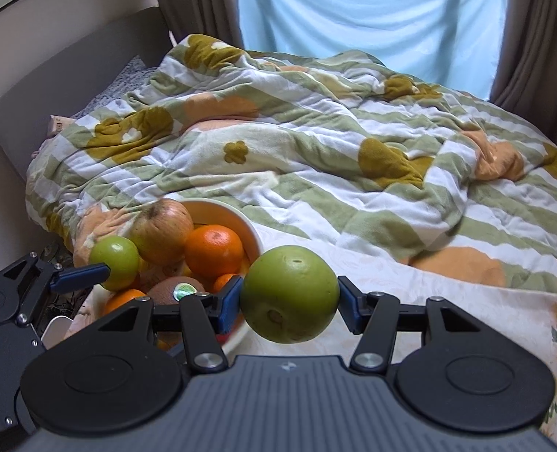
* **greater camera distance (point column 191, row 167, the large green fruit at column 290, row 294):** Point column 191, row 167.
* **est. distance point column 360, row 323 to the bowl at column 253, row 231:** 18.3 cm.
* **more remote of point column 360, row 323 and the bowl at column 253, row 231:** The bowl at column 253, row 231.
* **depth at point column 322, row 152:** 60.7 cm.
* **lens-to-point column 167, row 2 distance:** 98.4 cm.
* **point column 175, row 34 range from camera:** 115.3 cm.
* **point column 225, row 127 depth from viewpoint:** 68.7 cm.
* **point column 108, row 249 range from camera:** 21.2 cm.
